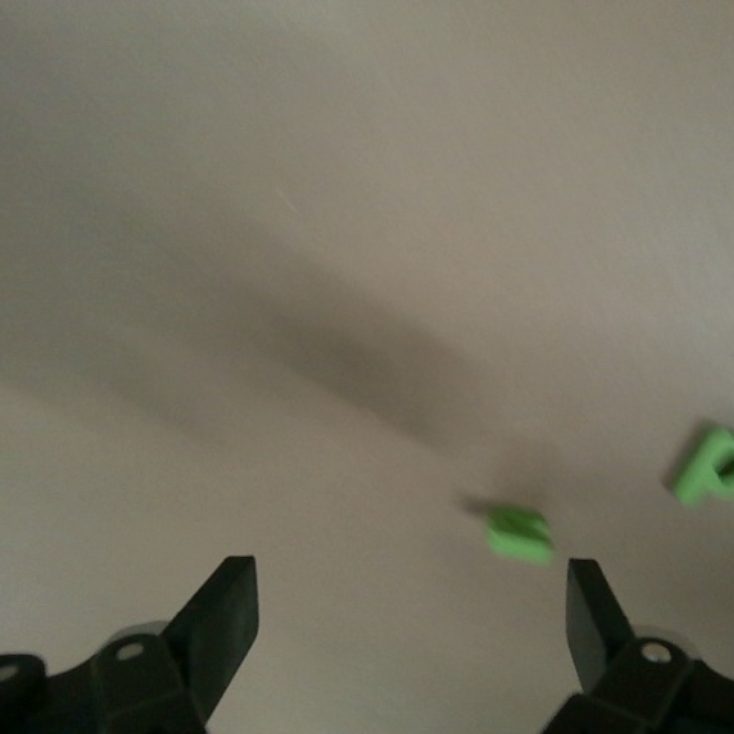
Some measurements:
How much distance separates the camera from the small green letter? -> About 9.0 in.
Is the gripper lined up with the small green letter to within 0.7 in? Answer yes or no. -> No.
